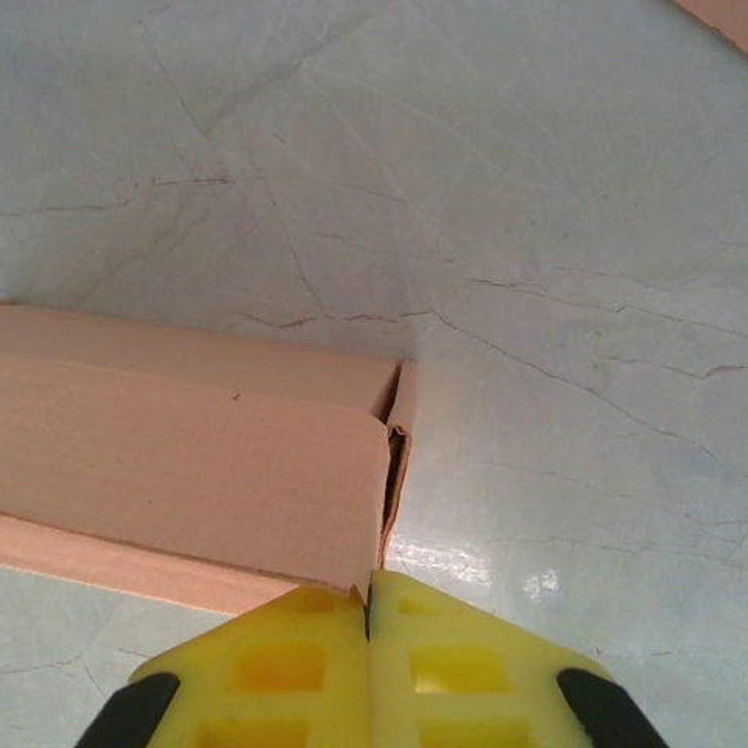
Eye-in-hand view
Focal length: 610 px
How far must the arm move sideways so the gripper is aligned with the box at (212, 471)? 2.4 centimetres to the left, more or less.
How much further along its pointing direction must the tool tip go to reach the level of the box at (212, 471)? 1.0 centimetres or so.
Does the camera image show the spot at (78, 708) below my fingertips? Yes.
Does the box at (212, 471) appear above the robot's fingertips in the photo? Yes.
